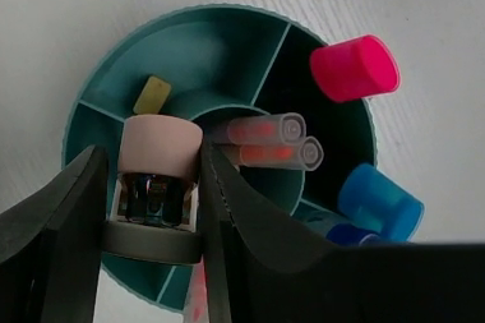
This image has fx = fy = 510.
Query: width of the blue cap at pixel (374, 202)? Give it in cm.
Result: 2.4 centimetres
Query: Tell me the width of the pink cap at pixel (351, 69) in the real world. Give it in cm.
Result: 3.4 centimetres
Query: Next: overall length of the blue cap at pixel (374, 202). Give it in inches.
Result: 1.4 inches
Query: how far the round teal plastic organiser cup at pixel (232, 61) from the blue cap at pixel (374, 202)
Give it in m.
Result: 0.110 metres
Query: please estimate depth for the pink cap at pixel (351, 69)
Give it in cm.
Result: 20.8 centimetres
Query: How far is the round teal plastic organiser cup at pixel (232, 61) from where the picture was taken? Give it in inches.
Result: 11.4 inches
